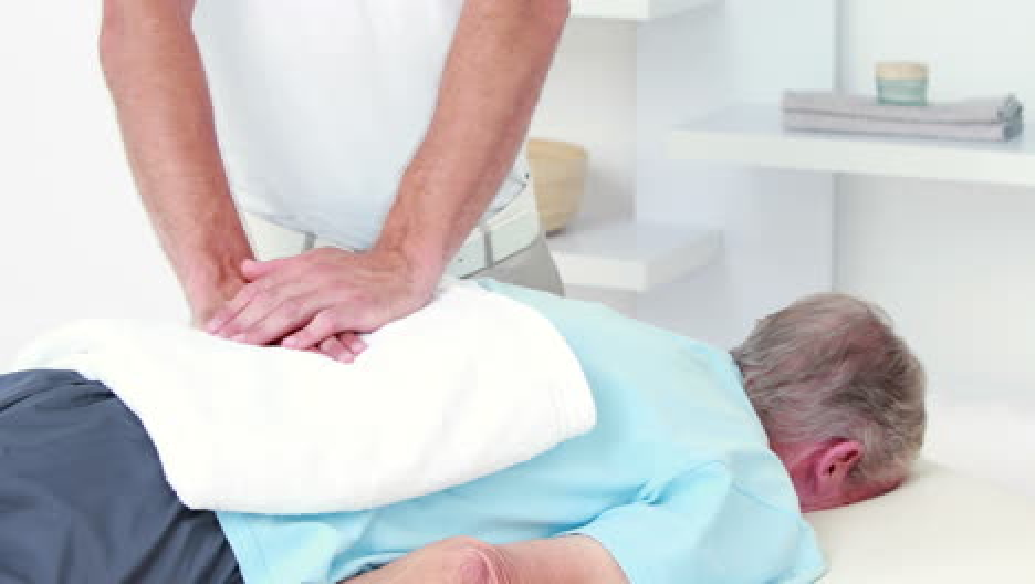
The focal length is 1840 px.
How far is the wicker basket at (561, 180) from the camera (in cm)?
352.3
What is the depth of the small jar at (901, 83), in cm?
317.4
